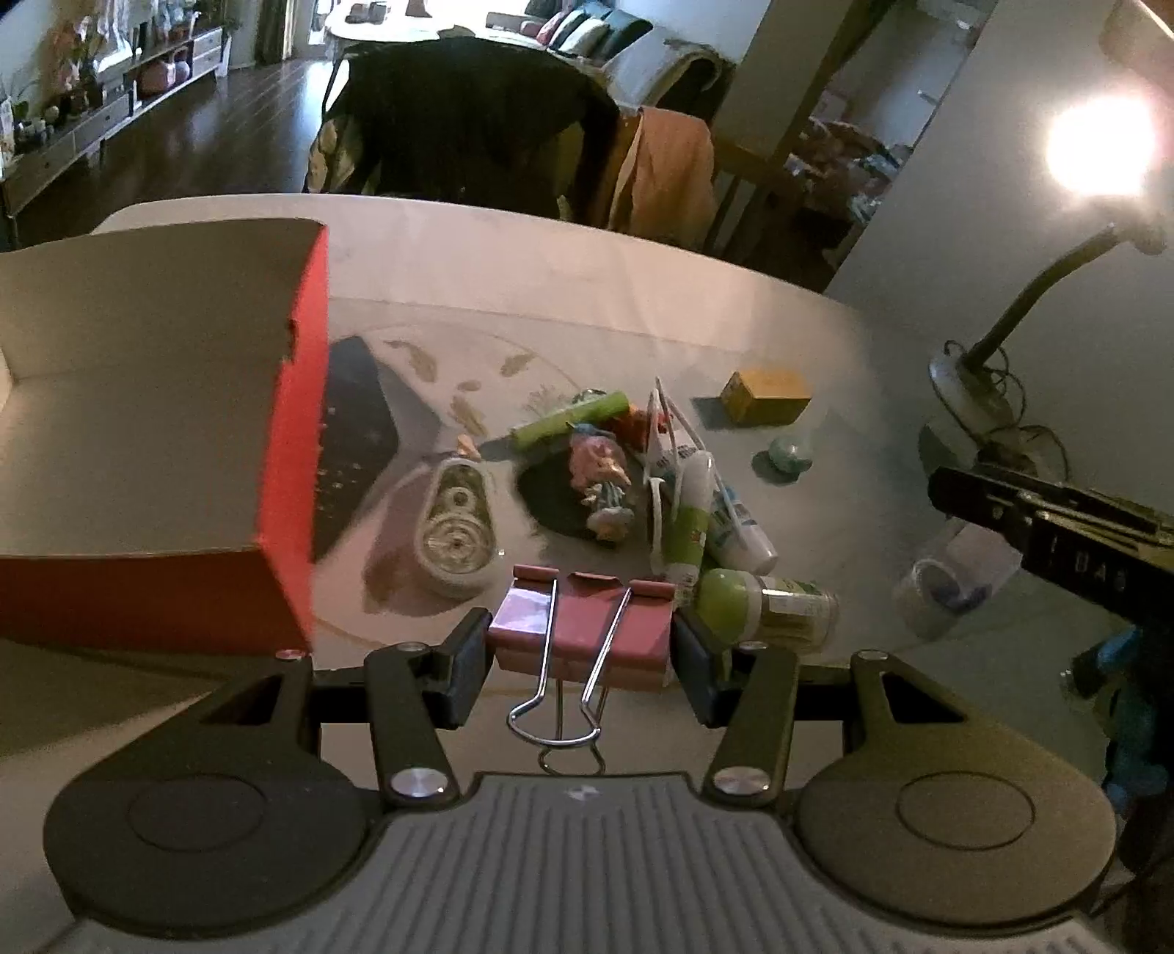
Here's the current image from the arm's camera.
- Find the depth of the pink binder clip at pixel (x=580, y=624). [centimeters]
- 14.2 centimeters
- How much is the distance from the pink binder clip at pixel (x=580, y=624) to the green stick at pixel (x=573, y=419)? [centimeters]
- 21.2 centimeters
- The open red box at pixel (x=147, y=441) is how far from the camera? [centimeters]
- 25.7 centimeters
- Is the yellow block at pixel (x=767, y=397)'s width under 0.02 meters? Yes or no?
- no
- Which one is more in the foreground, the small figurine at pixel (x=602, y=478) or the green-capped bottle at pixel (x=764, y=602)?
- the green-capped bottle
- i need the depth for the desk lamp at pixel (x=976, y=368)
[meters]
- 0.612 meters
